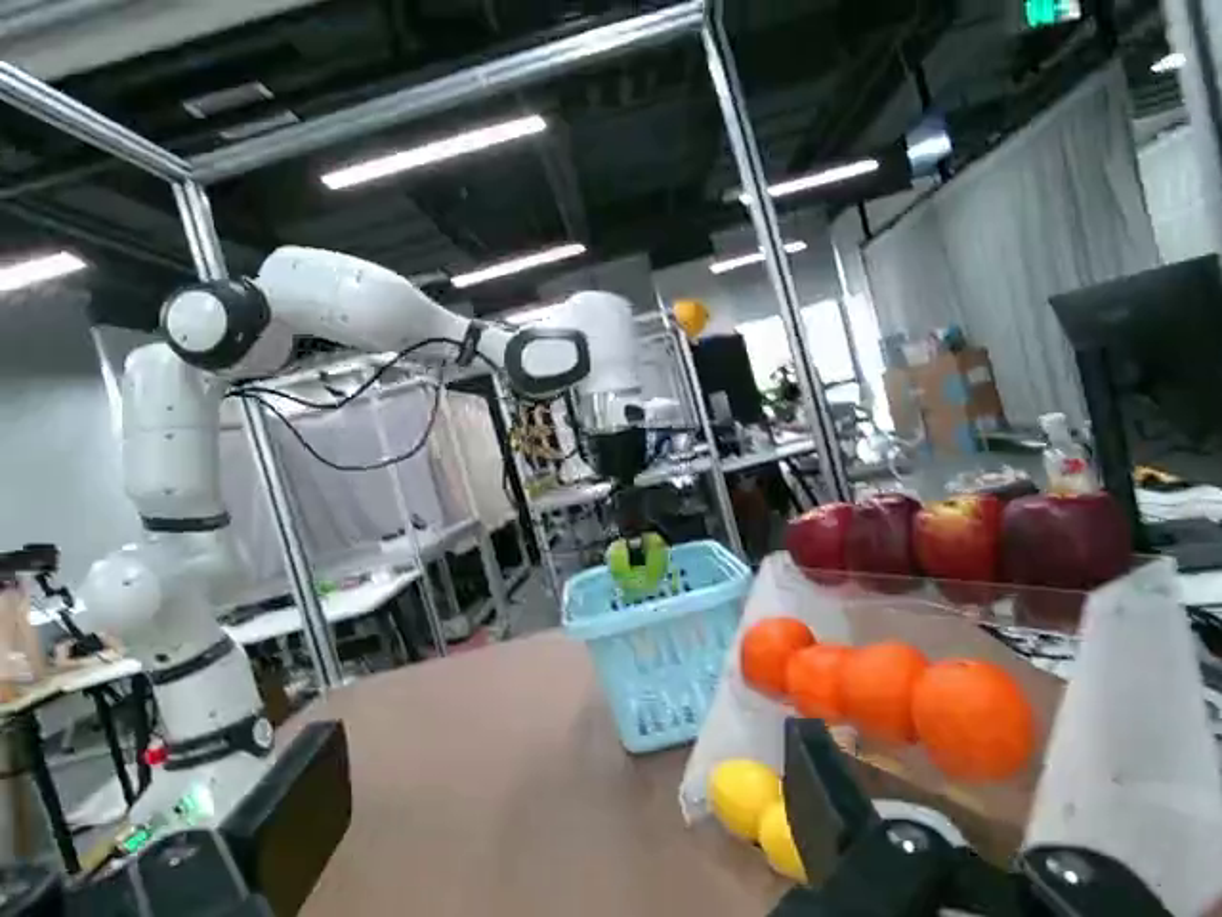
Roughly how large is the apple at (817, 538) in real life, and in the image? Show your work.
Real size: about 7.0 cm
Edge pixels: (811, 580), (822, 506)
Size in pixels = sqrt((822 - 811)^2 + (580 - 506)^2) = 75 px
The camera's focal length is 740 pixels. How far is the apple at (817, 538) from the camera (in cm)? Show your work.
Depth = focal length * real size / size in pixels = 740 * 7.0 / 75 = 69.1 cm
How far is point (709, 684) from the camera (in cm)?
85.6
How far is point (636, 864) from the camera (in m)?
0.668
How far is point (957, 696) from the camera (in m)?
0.492
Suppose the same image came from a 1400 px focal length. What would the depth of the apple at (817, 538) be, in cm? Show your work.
Depth = focal length * real size / size in pixels = 1400 * 7.0 / 75 = 130.7 cm
